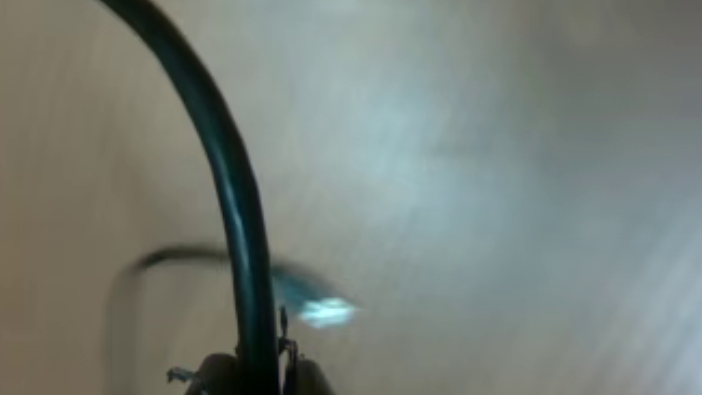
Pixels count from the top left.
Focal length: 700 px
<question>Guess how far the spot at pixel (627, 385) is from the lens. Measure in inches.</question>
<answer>Approximately 12.7in.</answer>
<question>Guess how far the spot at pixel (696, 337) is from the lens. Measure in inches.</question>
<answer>Approximately 12.2in.</answer>
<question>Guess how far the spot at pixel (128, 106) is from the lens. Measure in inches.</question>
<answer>Approximately 13.0in.</answer>
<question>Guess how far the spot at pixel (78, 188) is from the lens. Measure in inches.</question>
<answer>Approximately 13.7in.</answer>
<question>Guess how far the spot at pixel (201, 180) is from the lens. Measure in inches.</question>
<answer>Approximately 13.1in.</answer>
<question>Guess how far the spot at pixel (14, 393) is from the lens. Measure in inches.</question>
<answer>Approximately 15.4in.</answer>
